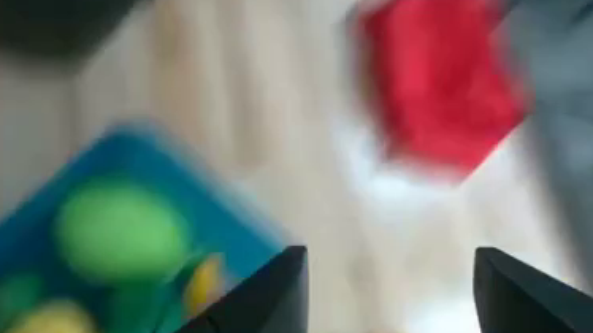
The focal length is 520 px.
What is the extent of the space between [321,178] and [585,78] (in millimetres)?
2498

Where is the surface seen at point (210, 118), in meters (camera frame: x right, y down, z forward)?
(-0.060, -0.034, 0.381)

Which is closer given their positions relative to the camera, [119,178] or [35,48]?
[119,178]

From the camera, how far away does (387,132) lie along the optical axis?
0.476 metres

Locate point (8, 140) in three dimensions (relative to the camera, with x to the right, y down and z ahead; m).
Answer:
(-0.157, -0.014, 0.304)

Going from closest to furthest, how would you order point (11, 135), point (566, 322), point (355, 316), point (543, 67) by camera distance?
point (566, 322)
point (11, 135)
point (355, 316)
point (543, 67)

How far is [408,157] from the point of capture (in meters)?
0.476

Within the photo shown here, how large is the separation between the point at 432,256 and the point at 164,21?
28.5 centimetres

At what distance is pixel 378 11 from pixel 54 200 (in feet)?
1.222

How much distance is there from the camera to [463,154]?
50.6 cm

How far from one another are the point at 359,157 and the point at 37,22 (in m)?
0.254

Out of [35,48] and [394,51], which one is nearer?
[35,48]

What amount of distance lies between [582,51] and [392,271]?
8.735 feet

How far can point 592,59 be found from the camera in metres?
2.518

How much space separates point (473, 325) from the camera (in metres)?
0.427

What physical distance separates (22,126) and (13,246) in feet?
0.260

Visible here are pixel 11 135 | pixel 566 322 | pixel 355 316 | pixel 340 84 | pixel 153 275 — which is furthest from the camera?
pixel 340 84

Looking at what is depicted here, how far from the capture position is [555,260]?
53.4cm

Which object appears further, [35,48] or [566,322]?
[35,48]

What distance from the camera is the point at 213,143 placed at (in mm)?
372

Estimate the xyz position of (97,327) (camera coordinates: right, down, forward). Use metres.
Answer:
(-0.103, 0.084, 0.280)

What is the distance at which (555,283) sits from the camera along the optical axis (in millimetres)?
82

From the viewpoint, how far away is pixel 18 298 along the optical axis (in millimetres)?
253
